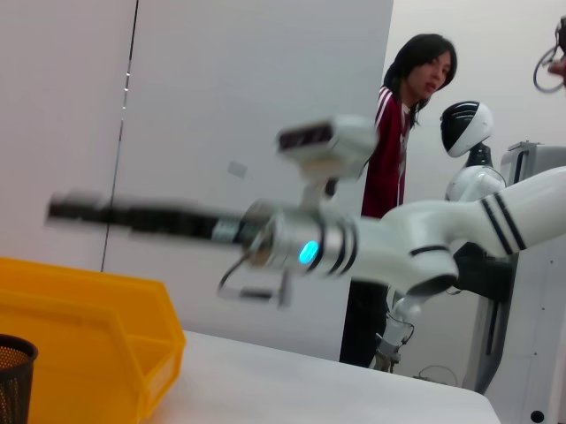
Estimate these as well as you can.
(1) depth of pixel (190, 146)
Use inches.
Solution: 33.6 in.
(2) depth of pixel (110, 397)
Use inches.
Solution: 17.4 in.
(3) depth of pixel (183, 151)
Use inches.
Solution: 33.6 in.
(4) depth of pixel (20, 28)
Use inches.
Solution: 23.7 in.
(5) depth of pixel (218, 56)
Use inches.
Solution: 33.3 in.
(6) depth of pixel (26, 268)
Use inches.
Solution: 22.6 in.
